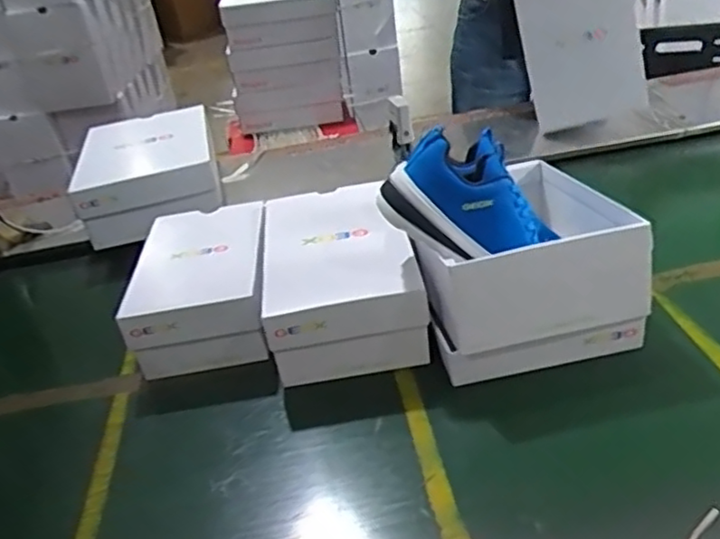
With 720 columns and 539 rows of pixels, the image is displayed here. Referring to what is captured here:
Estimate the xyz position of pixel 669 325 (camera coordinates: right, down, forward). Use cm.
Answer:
(36.5, 6.6, 77.8)

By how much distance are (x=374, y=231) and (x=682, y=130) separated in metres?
0.715

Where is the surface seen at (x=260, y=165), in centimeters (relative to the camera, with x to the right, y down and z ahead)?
(-19.4, -20.3, 129.4)

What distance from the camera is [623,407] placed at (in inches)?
27.98

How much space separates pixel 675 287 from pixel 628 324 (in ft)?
0.471

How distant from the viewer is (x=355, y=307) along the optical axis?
2.434 feet

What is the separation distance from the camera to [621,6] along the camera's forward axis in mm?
1127

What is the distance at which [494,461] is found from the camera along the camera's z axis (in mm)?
666

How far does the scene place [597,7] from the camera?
1.126 m

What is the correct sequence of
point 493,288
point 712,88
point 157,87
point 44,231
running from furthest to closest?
point 157,87, point 712,88, point 44,231, point 493,288

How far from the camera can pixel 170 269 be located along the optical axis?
862 mm

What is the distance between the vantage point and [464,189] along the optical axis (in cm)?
71.5

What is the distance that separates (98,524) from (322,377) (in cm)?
28.3

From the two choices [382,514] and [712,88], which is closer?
[382,514]

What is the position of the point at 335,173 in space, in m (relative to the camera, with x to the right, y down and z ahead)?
(-0.050, -0.194, 1.329)

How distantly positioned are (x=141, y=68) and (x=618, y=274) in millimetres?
1893

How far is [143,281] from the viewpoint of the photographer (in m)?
0.856

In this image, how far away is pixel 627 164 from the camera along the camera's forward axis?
1.251 m

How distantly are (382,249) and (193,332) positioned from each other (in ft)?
0.840

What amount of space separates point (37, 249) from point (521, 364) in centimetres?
86.3

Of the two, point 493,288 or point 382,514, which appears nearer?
point 382,514

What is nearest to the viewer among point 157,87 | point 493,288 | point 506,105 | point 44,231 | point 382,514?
point 382,514

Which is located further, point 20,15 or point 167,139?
point 20,15
